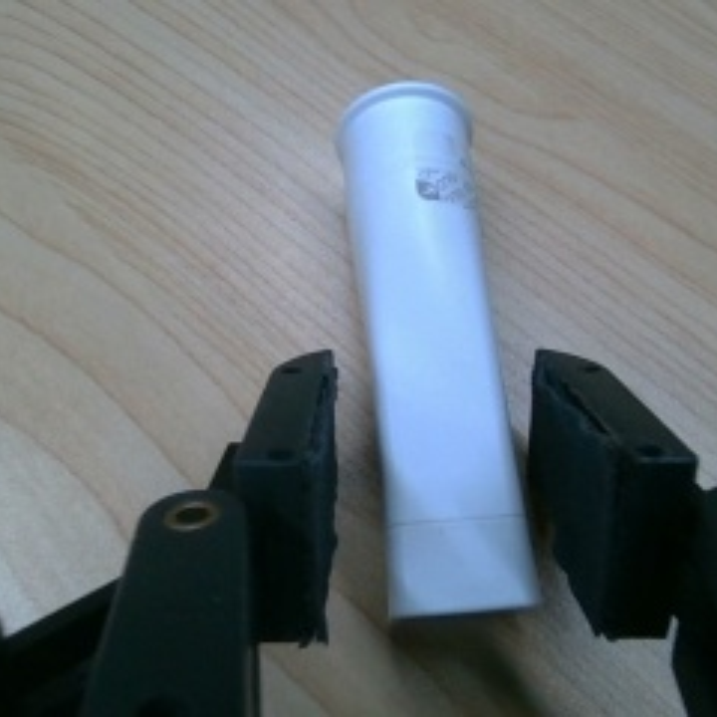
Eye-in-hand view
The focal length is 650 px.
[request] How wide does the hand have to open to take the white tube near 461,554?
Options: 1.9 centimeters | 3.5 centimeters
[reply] 1.9 centimeters
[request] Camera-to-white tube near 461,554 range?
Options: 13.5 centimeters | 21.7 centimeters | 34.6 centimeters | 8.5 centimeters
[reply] 8.5 centimeters
